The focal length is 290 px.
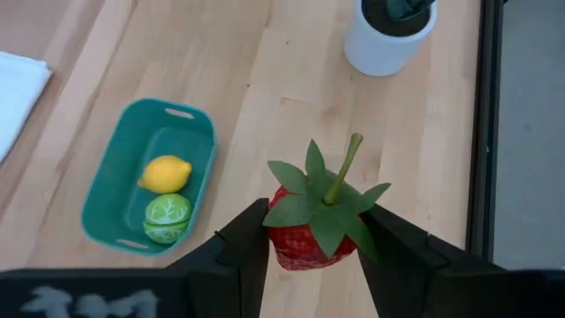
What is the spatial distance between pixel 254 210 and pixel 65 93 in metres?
0.405

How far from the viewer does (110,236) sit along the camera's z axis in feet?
0.942

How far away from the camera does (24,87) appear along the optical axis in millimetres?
361

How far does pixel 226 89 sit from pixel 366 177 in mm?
212

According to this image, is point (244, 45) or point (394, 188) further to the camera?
point (244, 45)

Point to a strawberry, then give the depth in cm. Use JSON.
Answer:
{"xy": [311, 238], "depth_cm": 8.5}

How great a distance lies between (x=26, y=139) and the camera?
0.353m

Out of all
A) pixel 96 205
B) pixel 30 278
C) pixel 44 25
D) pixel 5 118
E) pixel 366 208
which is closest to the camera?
pixel 30 278

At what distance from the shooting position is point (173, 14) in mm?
403

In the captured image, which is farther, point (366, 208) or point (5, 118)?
point (5, 118)

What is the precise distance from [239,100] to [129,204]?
0.601 ft

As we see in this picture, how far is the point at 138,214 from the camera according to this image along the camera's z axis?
32.9cm

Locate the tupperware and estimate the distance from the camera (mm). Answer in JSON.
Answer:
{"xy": [110, 190], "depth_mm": 306}

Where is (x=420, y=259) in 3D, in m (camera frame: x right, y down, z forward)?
(0.030, 0.021, 0.061)

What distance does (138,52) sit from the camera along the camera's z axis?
1.268ft

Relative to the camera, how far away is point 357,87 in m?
0.381

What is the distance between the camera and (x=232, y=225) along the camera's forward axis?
0.259 ft

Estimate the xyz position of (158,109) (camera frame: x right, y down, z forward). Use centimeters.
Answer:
(-14.0, -5.7, 31.9)

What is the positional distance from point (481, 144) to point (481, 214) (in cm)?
8.5
